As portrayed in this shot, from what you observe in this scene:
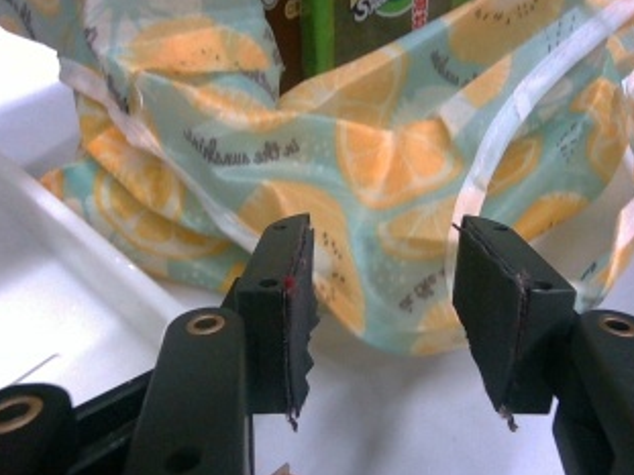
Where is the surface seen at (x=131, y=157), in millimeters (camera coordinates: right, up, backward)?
(-53, 23, -131)

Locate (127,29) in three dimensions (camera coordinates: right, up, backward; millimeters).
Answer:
(-49, 55, -119)

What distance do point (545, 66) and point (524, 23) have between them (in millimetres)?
20

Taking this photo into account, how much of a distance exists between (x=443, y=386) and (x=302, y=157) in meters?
0.08

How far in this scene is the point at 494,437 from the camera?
0.13 metres

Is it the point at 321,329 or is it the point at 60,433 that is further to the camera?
the point at 321,329

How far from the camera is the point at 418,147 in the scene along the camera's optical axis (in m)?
0.13

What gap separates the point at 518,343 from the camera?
72 millimetres

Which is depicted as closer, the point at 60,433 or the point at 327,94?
the point at 60,433

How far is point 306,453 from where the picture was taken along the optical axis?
4.89 inches

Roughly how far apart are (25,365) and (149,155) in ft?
0.26

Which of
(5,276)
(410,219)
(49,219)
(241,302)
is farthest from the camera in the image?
(5,276)

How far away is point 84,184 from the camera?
0.466ft

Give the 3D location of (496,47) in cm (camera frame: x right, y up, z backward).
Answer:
(6.0, 6.4, -14.4)

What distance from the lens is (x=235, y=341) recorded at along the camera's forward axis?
0.220 ft

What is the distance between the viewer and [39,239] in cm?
17.3

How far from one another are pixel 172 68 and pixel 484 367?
0.345 ft

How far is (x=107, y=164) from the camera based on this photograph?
132 mm

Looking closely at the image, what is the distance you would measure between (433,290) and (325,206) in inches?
1.41

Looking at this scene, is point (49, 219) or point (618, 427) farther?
point (49, 219)

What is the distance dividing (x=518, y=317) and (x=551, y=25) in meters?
0.12

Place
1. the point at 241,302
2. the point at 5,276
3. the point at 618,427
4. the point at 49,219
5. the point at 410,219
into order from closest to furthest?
the point at 618,427
the point at 241,302
the point at 410,219
the point at 49,219
the point at 5,276

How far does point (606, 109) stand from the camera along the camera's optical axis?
0.16 meters
